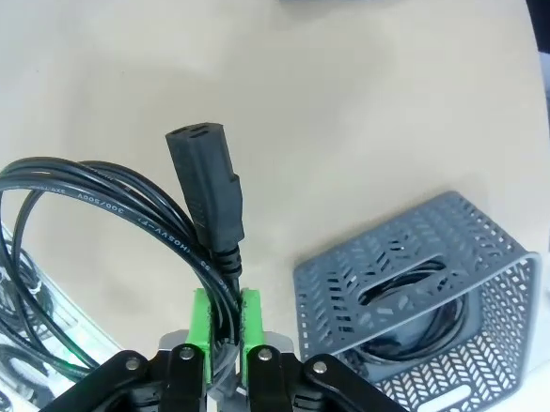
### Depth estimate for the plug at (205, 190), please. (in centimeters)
about 11.0 centimeters

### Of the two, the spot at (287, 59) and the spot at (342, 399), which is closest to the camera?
the spot at (342, 399)

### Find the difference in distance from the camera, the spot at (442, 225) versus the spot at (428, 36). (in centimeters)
about 4.3 centimeters

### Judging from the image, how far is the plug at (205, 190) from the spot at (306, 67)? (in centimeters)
about 18.9 centimeters

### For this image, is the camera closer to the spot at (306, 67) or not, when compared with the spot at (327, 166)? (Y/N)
Y

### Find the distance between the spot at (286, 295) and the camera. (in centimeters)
about 37.3 centimeters

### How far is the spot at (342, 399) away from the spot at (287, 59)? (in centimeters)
about 24.2 centimeters

